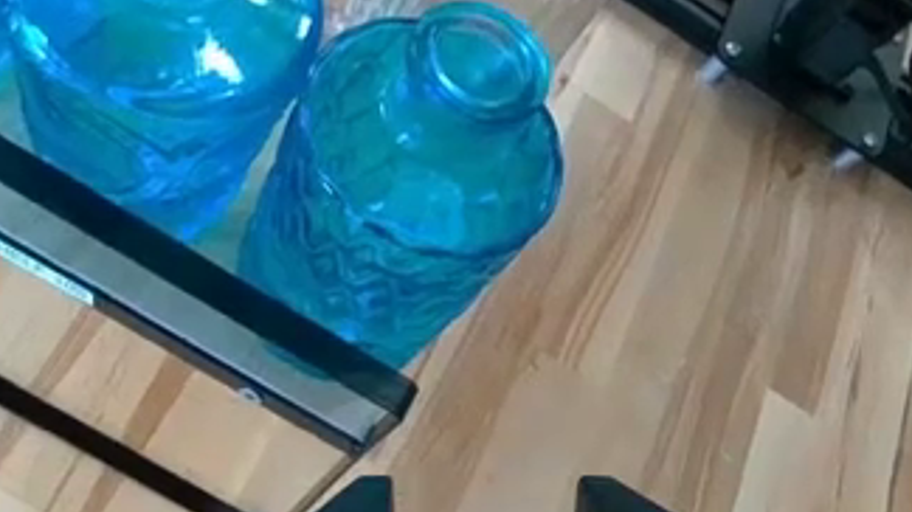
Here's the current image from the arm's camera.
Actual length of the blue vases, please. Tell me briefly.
Roughly 8 centimetres.

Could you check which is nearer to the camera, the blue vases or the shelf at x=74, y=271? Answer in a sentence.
The blue vases are closer to the camera.

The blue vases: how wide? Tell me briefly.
Approximately 6 centimetres.

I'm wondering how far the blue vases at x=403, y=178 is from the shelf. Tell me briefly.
About 11 centimetres apart.

